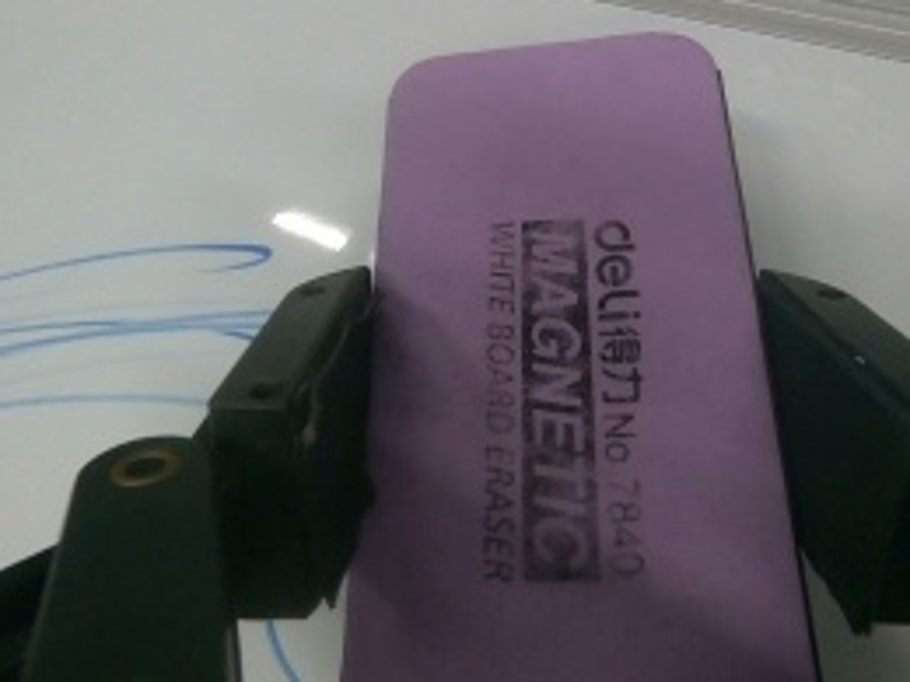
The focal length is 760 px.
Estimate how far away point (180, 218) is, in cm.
15.0
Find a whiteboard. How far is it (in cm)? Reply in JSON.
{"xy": [68, 85], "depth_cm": 17.1}
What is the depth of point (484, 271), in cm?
8.9
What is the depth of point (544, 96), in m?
0.10
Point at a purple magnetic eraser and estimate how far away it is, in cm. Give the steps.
Location: (575, 568)
Edges: (376, 372), (764, 372)
Size in pixels = 764 - 376 = 388 px
Real size ≈ 4.2 cm
Distance from the camera = focal length * real size / size in pixels = 760 * 4.2 / 388 = 8.2 cm
